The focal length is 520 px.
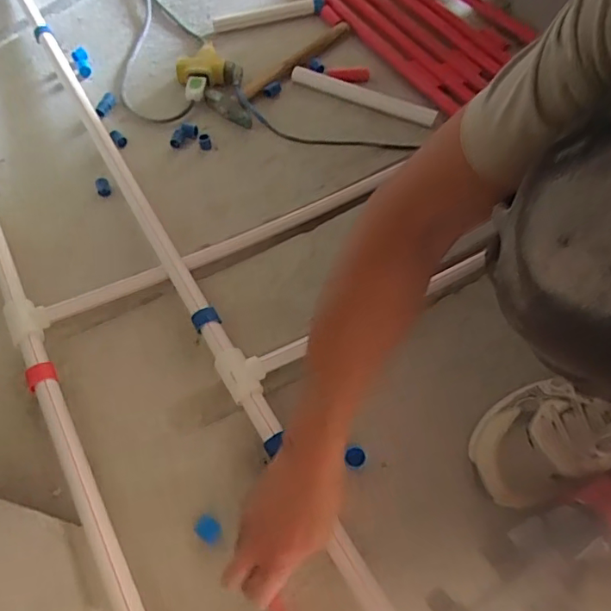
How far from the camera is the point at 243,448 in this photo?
1.933ft

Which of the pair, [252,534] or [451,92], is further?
[451,92]

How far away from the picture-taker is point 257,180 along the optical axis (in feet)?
2.65

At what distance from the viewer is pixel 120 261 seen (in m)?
0.76

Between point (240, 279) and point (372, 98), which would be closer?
point (240, 279)

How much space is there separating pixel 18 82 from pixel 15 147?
184mm

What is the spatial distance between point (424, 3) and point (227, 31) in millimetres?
391

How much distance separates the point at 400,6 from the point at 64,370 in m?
0.93

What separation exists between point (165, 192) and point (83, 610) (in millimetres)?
549

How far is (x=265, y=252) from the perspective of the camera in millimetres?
730

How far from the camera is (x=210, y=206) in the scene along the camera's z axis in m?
0.77

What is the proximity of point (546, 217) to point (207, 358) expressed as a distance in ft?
1.60

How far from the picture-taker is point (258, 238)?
2.413 ft

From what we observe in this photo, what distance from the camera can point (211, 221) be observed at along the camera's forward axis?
755mm

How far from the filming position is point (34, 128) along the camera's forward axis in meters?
0.84

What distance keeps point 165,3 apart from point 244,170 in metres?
0.48

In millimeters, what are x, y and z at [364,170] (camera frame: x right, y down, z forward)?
(88, -208, 810)

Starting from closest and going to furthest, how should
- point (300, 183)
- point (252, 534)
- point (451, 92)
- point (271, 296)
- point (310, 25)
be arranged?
point (252, 534)
point (271, 296)
point (300, 183)
point (451, 92)
point (310, 25)

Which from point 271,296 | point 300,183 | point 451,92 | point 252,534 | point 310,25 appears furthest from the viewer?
point 310,25

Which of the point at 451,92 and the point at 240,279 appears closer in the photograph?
the point at 240,279

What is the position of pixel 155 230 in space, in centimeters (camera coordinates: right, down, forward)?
(-21.7, -10.8, 73.4)

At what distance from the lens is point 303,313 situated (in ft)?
2.25

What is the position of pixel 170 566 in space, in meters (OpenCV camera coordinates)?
(-0.142, 0.273, 0.523)
